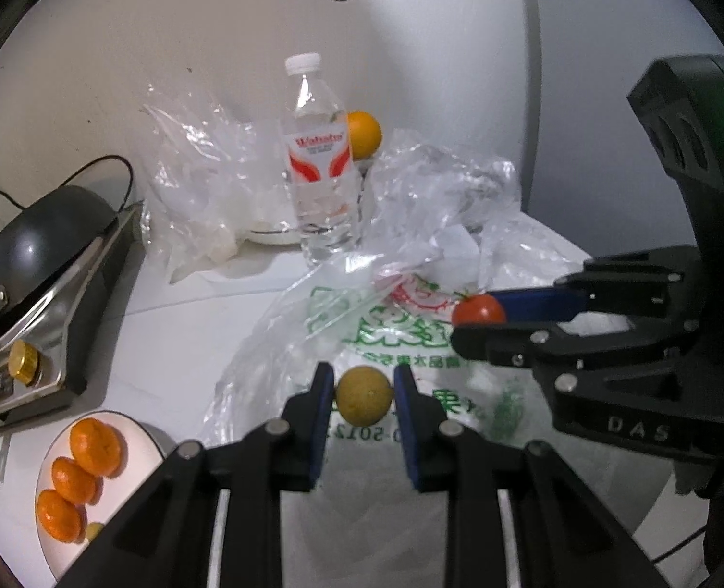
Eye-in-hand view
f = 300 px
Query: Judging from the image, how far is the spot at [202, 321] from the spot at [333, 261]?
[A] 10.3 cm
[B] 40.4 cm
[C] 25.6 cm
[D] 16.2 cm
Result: D
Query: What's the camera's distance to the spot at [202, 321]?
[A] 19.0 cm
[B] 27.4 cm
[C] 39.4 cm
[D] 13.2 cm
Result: B
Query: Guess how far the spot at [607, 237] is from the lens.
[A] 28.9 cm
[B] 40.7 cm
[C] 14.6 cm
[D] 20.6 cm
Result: B
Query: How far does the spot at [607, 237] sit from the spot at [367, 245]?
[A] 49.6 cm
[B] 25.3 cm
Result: A
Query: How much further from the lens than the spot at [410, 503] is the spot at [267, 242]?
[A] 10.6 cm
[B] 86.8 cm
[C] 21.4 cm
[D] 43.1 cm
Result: C
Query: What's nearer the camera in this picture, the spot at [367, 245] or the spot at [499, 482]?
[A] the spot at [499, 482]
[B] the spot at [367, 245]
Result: A
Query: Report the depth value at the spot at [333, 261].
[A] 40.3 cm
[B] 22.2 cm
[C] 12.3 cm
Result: B
